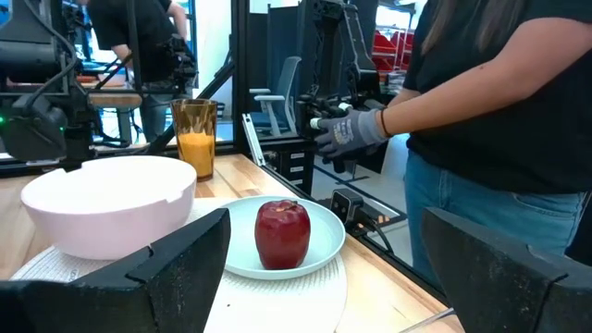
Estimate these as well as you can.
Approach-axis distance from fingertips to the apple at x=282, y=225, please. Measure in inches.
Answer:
7.4
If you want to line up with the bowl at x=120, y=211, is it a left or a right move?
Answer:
left
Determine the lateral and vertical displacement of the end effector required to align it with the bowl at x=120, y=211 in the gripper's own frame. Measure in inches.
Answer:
left: 7.6, down: 3.5
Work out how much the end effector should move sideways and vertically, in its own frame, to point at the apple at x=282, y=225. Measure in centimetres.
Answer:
left: 2.8, down: 11.2
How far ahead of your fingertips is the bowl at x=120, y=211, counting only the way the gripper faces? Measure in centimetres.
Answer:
17.4
